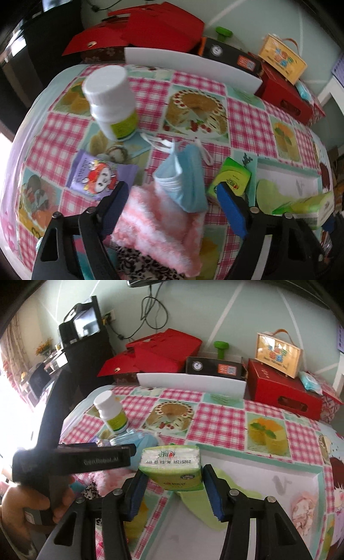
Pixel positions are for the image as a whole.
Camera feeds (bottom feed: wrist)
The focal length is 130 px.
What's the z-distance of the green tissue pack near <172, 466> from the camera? Around 91 millimeters.
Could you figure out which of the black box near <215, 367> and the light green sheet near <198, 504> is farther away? It's the black box.
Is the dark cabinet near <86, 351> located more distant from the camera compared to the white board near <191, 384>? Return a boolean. true
